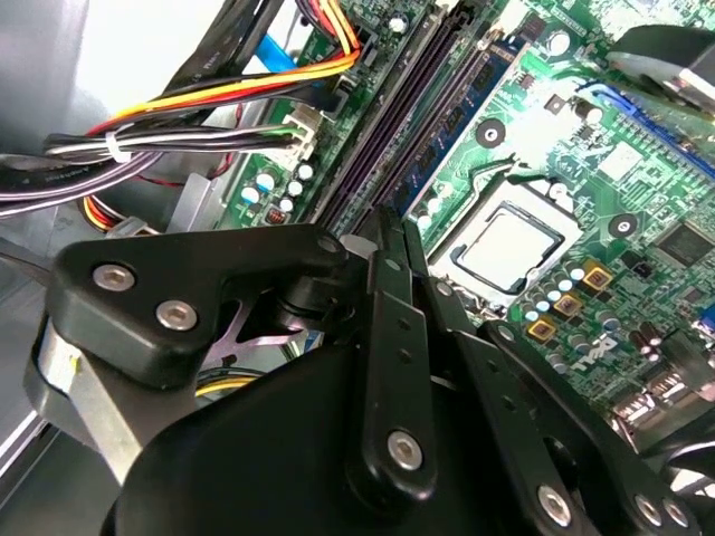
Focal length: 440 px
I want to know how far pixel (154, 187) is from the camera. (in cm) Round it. Its depth is about 22 centimetres.
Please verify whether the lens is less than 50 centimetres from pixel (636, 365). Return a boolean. true
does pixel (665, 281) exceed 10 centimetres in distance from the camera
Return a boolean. true
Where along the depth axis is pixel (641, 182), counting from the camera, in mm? Roughly 184 millimetres from the viewpoint.
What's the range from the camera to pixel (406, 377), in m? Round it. I'd say 0.08 metres.
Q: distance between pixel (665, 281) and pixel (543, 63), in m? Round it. It's about 0.12 metres.
